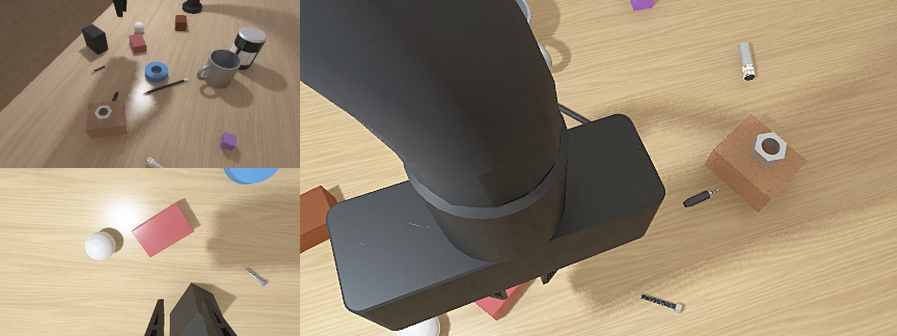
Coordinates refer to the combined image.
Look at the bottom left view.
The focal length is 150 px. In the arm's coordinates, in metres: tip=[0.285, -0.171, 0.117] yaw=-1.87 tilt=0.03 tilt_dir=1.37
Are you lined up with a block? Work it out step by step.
Block: at (163, 230)
Where the gripper would land: (176, 250)
Gap right in the image ≈ -0.019 m
Gap up in the image ≈ 0.040 m
Image right, in the arm's axes = (cos(yaw), sin(yaw)) = (cos(-1.87), sin(-1.87)) = (-0.295, -0.956)
Image up, in the arm's axes = (-sin(yaw), cos(yaw)) = (0.956, -0.295)
Move = gap right × image right + gap up × image up = -0.019 × (-0.295, -0.956) + 0.040 × (0.956, -0.295) = (0.044, 0.006) m
Target = tip + move = (0.285, -0.171) + (0.044, 0.006) = (0.329, -0.165) m
Distance to move = √(0.044² + 0.006²) = 0.044 m
Lined up (within 0.02 m)? 0.044 ≥ 0.02, so no
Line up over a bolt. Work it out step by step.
Bolt: at (257, 278)
Where the gripper would land: (176, 250)
Gap right in the image ≈ 0.125 m
Gap up in the image ≈ -0.044 m
Image right, in the arm's axes = (cos(yaw), sin(yaw)) = (cos(-1.87), sin(-1.87)) = (-0.295, -0.956)
Image up, in the arm's axes = (-sin(yaw), cos(yaw)) = (0.956, -0.295)
Move = gap right × image right + gap up × image up = 0.125 × (-0.295, -0.956) + (-0.044) × (0.956, -0.295) = (-0.079, -0.107) m
Target = tip + move = (0.285, -0.171) + (-0.079, -0.107) = (0.206, -0.278) m
Distance to move = √((-0.079)² + (-0.107)²) = 0.133 m
Lined up to begin with (within 0.02 m)? 0.133 ≥ 0.02, so no
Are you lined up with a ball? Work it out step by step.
Ball: at (100, 246)
Where the gripper would land: (176, 250)
Gap right in the image ≈ -0.099 m
Gap up in the image ≈ 0.023 m
Image right, in the arm's axes = (cos(yaw), sin(yaw)) = (cos(-1.87), sin(-1.87)) = (-0.295, -0.956)
Image up, in the arm's axes = (-sin(yaw), cos(yaw)) = (0.956, -0.295)
Move = gap right × image right + gap up × image up = -0.099 × (-0.295, -0.956) + 0.023 × (0.956, -0.295) = (0.051, 0.088) m
Target = tip + move = (0.285, -0.171) + (0.051, 0.088) = (0.336, -0.083) m
Distance to move = √(0.051² + 0.088²) = 0.102 m
Lined up (within 0.02 m)? 0.102 ≥ 0.02, so no
